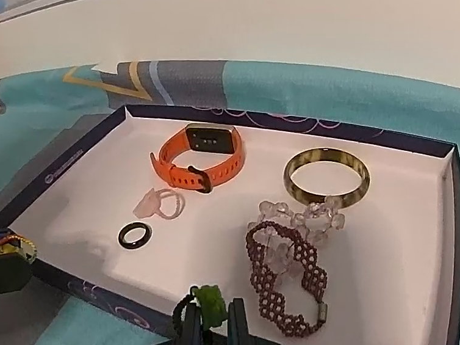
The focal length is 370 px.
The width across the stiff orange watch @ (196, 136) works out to 69 mm.
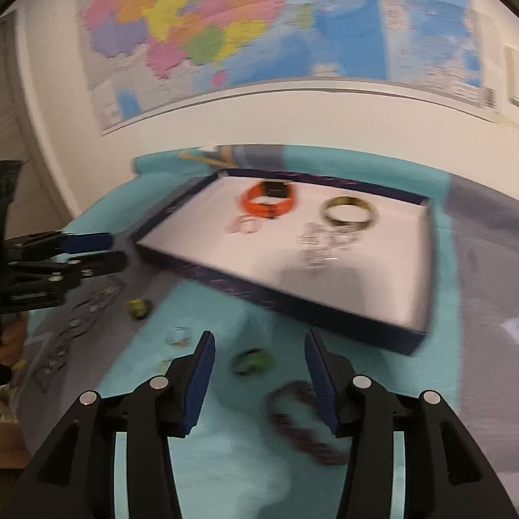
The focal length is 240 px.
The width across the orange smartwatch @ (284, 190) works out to 69 mm.
